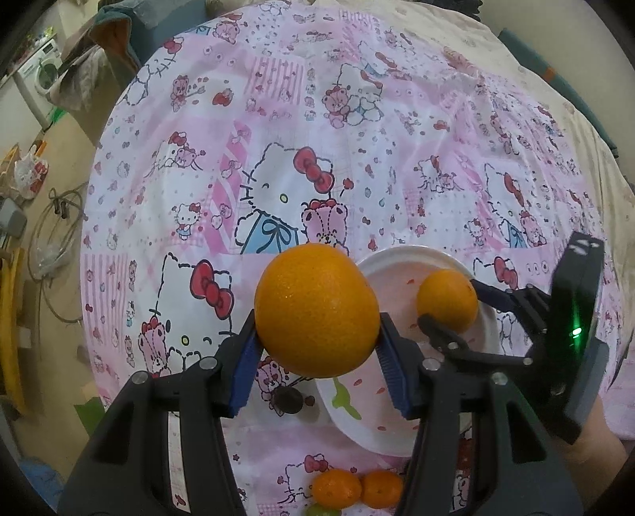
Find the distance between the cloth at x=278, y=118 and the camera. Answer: approx. 27.0 centimeters
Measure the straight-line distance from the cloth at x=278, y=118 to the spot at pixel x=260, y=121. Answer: approx. 2.3 centimeters
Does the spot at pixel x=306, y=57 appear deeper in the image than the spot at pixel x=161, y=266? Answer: yes
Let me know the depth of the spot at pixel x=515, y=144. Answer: approx. 32.1 centimeters
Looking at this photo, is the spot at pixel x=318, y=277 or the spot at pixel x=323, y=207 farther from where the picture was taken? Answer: the spot at pixel x=323, y=207
